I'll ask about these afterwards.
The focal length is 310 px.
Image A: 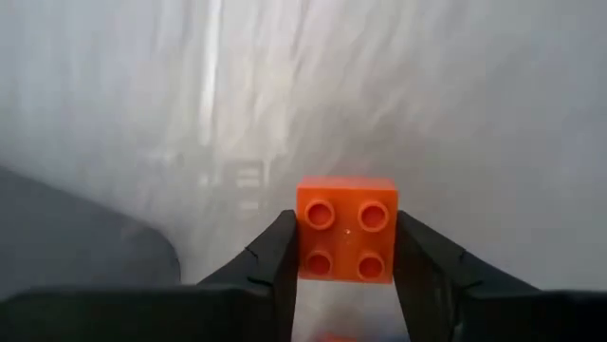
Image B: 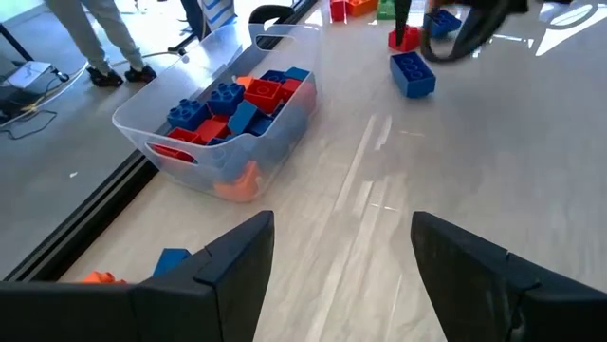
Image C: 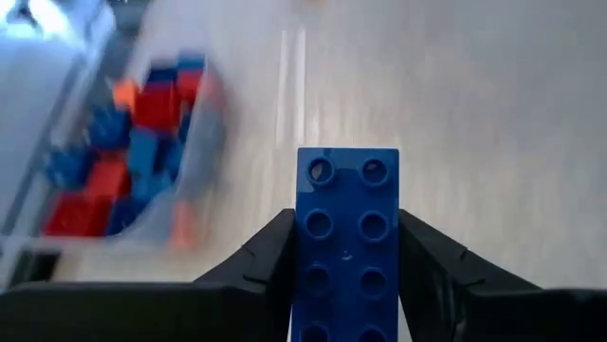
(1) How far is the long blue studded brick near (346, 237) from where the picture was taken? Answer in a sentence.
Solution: The estimated depth of the long blue studded brick near (346, 237) from the camera is 91 mm.
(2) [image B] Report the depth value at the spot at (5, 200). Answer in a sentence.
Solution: The range from the camera to the spot at (5, 200) is 1675 mm.
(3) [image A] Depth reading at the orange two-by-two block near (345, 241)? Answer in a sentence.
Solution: In camera coordinates, the orange two-by-two block near (345, 241) has a depth of 99 mm.
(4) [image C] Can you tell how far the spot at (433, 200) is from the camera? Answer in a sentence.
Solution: As far as I can tell, the spot at (433, 200) is 225 mm from the camera.
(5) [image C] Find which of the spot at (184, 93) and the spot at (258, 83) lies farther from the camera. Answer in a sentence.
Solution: Between the spot at (184, 93) and the spot at (258, 83), the one lying at greater depth is the spot at (258, 83).
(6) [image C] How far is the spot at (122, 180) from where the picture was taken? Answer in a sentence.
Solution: The spot at (122, 180) has a depth from the camera of 235 mm.
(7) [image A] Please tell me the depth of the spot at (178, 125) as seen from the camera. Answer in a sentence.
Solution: Seen from the camera, the spot at (178, 125) lies at a depth of 142 mm.
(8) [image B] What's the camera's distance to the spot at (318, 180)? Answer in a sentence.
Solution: From the lens, the spot at (318, 180) is about 294 mm away.
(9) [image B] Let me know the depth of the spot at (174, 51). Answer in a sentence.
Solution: Looking through the camera, the spot at (174, 51) is about 2588 mm away.
